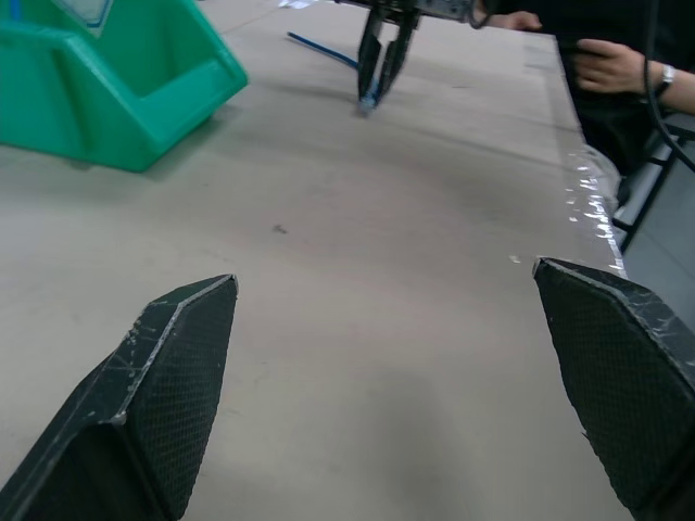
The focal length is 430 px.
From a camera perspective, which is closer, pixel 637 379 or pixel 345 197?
pixel 637 379

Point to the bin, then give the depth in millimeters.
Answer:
[121, 98], 207 millimeters

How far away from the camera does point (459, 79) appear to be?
0.428 metres

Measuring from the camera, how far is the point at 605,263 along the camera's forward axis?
216 mm

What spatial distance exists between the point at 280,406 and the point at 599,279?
10.2cm

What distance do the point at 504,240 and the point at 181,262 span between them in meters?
0.159

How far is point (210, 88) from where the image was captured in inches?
10.72

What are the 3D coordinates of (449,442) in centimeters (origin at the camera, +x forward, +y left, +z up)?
(13.1, -3.1, -5.6)

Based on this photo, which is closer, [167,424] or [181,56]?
[167,424]

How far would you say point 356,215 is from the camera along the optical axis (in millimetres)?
228

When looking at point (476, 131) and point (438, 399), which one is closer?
point (438, 399)

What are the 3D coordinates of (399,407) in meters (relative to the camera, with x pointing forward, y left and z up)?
(0.142, -0.017, -0.048)

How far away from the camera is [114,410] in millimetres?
55

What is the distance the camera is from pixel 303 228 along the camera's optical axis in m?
0.216

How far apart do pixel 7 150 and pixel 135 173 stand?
3.39 inches

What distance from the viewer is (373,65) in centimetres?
32.3

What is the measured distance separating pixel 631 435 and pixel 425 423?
0.077m

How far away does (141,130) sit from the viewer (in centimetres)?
21.7
